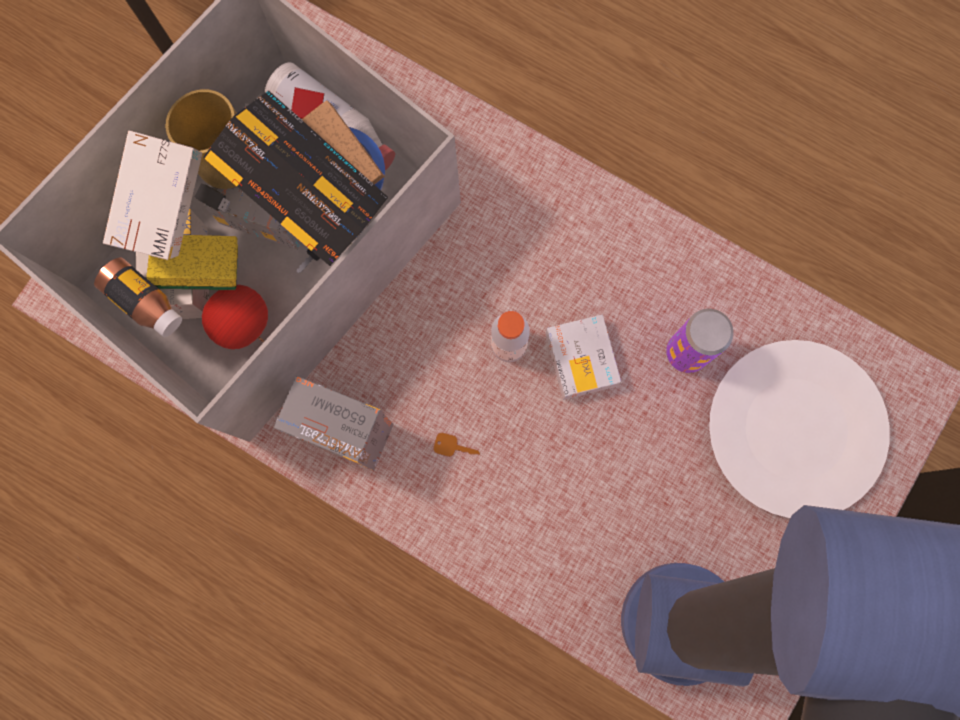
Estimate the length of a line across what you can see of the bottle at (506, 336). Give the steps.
Physical size ~ 4.2 cm
Opposite edges: (491, 336), (528, 336)
Apparent size = 528 - 491 = 37 px
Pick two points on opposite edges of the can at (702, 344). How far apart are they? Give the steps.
Physical size ~ 4.9 cm
Opposite edges: (683, 325), (715, 357)
Apparent size = sqrt((715 - 683)**2 + (357 - 325)**2) = 45 px
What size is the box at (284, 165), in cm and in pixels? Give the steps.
Physical size ~ 16.5 cm
Opposite edges: (231, 119), (361, 231)
Apparent size = sqrt((361 - 231)**2 + (231 - 119)**2) = 172 px
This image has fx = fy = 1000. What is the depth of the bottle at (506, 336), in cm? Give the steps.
Distance from the camera = focal length * physical size / apparent size = 1000 * 4.2 / 37 = 113.5 cm
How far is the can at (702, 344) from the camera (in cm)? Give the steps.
Distance from the camera = focal length * physical size / apparent size = 1000 * 4.9 / 45 = 108.9 cm
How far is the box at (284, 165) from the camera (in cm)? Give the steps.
Distance from the camera = focal length * physical size / apparent size = 1000 * 16.5 / 172 = 95.9 cm
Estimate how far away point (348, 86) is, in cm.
117.3
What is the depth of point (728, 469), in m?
1.20
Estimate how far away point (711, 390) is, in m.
1.23
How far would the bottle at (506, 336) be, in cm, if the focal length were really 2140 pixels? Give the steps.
Distance from the camera = focal length * physical size / apparent size = 2140 * 4.2 / 37 = 242.9 cm
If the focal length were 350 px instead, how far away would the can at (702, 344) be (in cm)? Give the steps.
Distance from the camera = focal length * physical size / apparent size = 350 * 4.9 / 45 = 38.1 cm
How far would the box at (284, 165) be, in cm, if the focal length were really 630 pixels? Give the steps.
Distance from the camera = focal length * physical size / apparent size = 630 * 16.5 / 172 = 60.4 cm
